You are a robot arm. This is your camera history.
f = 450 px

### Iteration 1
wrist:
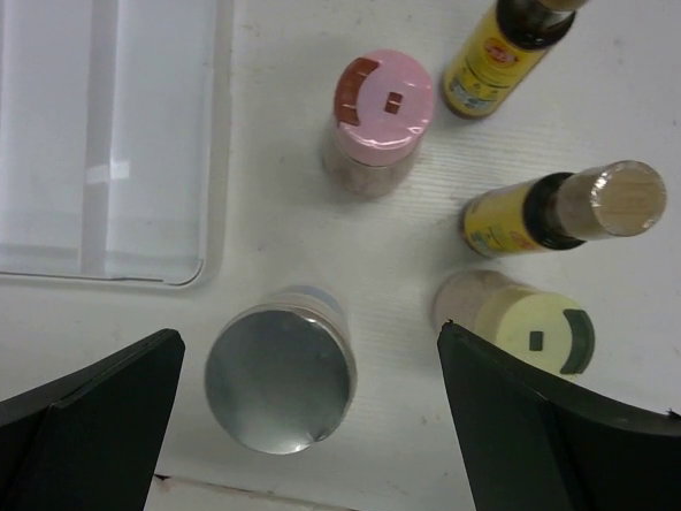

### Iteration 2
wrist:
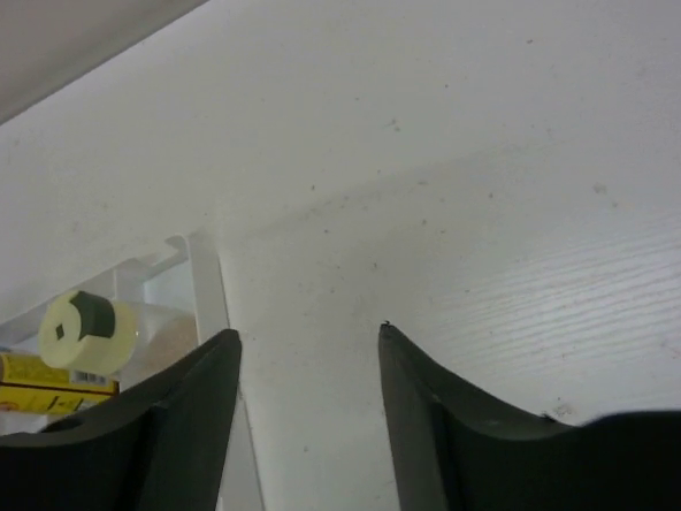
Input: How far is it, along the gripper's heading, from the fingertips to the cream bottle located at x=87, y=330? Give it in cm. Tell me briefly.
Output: Estimated 6.1 centimeters.
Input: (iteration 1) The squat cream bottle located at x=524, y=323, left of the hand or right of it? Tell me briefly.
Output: Right, no doubt.
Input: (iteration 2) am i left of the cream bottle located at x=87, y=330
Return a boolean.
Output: False
